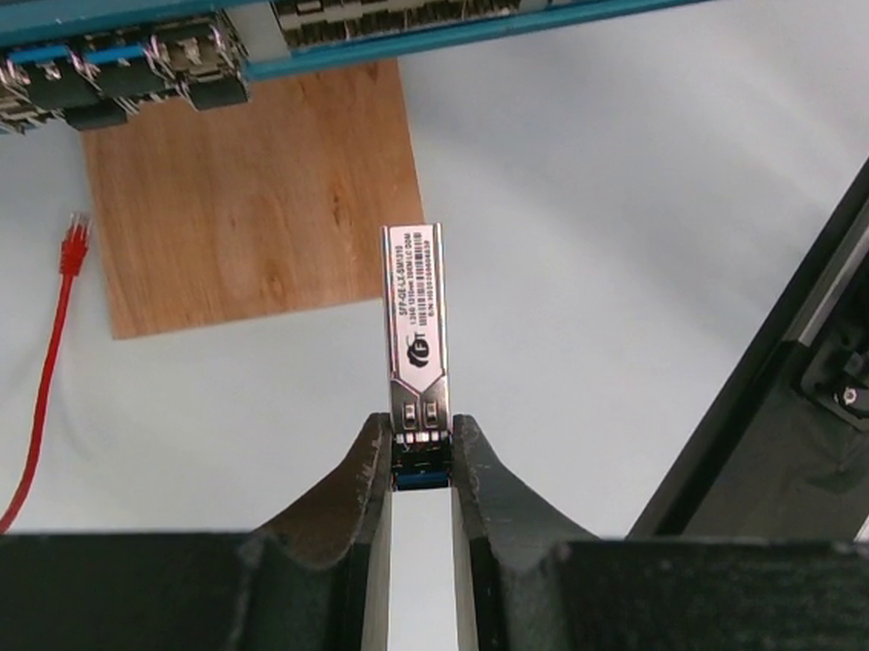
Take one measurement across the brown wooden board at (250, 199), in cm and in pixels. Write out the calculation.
True size ≈ 21.7 cm
Edges: (97, 224), (416, 173)
Size in pixels = √((416 - 97)² + (224 - 173)²) = 323 px
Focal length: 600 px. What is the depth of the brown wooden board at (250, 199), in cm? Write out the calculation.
Distance = focal length × true size / size in pixels = 600 × 21.7 / 323 = 40.3 cm
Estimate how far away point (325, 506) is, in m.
0.088
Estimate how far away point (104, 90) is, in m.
0.124
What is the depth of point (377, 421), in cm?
13.6
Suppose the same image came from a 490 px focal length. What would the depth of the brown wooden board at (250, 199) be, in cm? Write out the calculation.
Distance = focal length × true size / size in pixels = 490 × 21.7 / 323 = 32.9 cm
